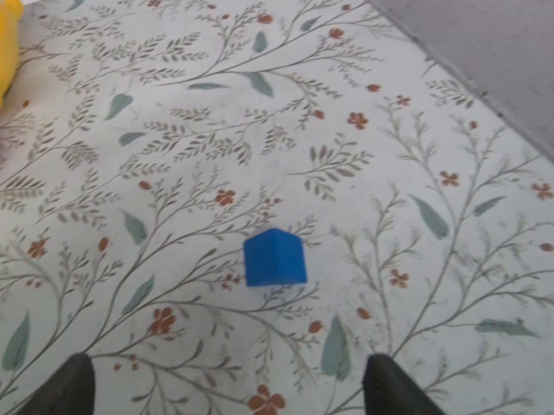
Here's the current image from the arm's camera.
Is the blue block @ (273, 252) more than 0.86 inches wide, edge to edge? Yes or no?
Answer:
Yes.
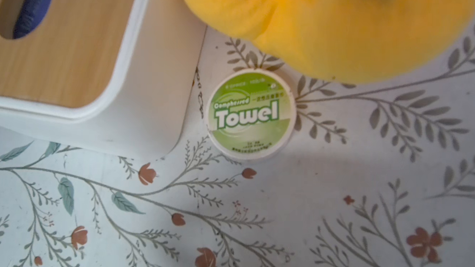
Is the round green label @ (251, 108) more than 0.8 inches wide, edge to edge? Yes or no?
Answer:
Yes.
